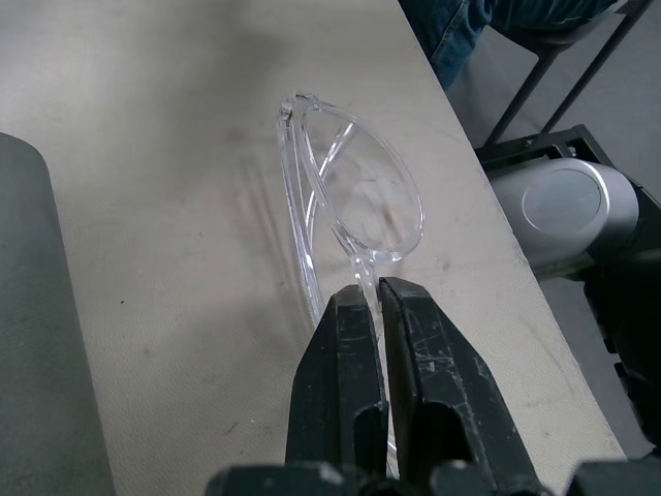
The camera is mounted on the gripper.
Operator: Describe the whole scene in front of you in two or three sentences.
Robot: A pair of clear-framed glasses rests on a pale tabletop, with my black gripper jaws right at the glasses. A grey object with a rounded corner is at the left edge. Beyond the table on the right are someone's leg in blue jeans, part of a dark chair or stool, and a silver-grey rounded device with black parts.
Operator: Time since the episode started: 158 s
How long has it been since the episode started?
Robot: It has been 158 seconds since the episode started.
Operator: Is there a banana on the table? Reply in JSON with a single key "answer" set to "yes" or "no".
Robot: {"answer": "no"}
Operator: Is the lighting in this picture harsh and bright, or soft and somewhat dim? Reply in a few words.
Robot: Soft and somewhat dim.
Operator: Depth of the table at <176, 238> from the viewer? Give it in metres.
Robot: About 0.132 m.
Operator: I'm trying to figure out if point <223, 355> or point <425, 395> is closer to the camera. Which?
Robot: Closer: point <425, 395>
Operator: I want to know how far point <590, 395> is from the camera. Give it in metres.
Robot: Somewhere near 0.132 m.
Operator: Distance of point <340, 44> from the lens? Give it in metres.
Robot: Its depth is about 0.180 m.
